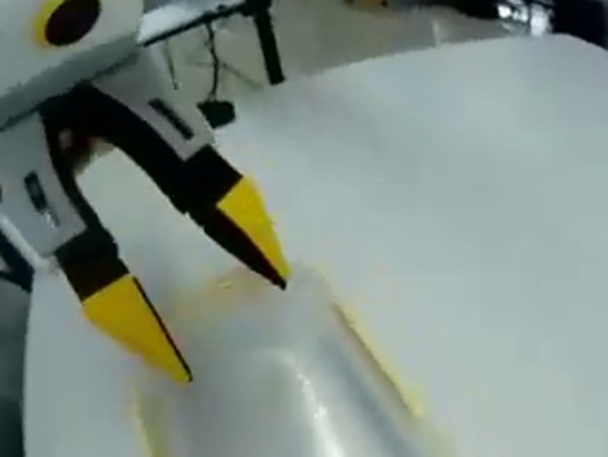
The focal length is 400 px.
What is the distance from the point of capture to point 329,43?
3.236 metres

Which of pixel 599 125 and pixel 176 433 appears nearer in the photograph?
pixel 176 433

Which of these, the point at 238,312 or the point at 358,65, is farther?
the point at 358,65

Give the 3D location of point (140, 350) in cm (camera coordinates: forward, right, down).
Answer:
(13.5, -6.0, 4.3)

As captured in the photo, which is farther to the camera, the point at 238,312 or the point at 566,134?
the point at 566,134

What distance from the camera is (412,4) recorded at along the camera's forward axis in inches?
156.76

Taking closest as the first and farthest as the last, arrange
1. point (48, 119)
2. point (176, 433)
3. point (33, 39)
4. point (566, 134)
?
point (33, 39)
point (48, 119)
point (176, 433)
point (566, 134)

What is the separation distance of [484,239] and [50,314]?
396 millimetres

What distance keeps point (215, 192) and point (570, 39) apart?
1.042 m

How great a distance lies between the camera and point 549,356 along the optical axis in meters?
0.221

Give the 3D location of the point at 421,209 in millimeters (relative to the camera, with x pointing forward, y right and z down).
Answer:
(349, 103, -18)

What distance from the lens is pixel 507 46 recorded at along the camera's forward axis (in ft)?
2.327

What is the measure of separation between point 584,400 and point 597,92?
56.7 centimetres

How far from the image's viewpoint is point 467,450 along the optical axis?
19.0 centimetres

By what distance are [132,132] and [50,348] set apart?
0.239 meters

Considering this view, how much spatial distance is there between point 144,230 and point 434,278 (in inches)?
11.15

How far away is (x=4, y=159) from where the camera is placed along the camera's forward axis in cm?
12.7

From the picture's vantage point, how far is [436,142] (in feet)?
1.418

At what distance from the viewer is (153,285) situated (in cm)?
33.1

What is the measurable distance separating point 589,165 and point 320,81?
1.373ft

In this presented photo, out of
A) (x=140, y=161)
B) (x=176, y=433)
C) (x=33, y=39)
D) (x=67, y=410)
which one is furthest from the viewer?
(x=67, y=410)

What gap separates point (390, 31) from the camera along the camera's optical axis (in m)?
3.382

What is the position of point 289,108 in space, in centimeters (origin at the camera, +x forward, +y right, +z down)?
(55.8, -2.0, -17.1)
